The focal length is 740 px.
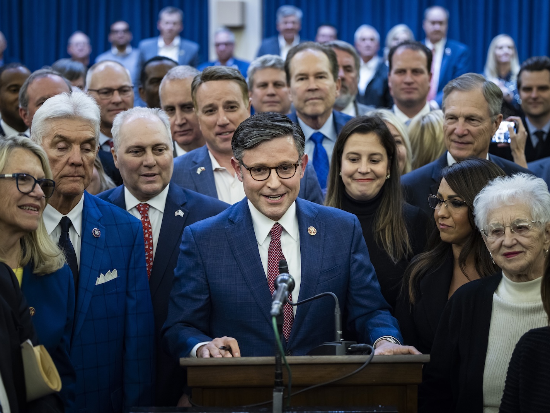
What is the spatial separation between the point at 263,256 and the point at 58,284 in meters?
0.79

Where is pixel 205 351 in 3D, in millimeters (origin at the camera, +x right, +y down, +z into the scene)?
(-243, 507, 2578)

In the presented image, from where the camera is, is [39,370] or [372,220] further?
[372,220]

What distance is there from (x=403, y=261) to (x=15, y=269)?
5.86ft

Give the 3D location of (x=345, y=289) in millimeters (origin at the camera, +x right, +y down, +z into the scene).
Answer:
(287, 337, 2985)

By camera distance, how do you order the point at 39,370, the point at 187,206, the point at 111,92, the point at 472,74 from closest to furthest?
1. the point at 39,370
2. the point at 187,206
3. the point at 472,74
4. the point at 111,92

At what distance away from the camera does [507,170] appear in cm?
404

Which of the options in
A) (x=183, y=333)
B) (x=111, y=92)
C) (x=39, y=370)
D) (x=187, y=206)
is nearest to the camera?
(x=39, y=370)

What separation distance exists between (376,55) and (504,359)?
7.32 m

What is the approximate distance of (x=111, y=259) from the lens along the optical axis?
3.04 meters

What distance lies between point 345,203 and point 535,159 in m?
2.51

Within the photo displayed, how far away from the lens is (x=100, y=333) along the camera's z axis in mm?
2956

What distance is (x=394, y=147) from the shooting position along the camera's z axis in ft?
12.3

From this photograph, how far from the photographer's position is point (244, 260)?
289 cm

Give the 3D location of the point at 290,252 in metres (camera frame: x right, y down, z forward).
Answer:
(0.06, 0.18, 2.97)

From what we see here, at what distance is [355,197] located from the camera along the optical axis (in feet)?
12.1

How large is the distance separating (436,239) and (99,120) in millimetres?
1639

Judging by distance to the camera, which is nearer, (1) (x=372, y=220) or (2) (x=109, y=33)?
(1) (x=372, y=220)

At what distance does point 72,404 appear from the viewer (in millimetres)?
2761

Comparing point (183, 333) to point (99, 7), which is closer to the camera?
point (183, 333)

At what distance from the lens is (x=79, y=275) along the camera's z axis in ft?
9.65

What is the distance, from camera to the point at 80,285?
292cm

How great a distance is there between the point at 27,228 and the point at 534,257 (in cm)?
192
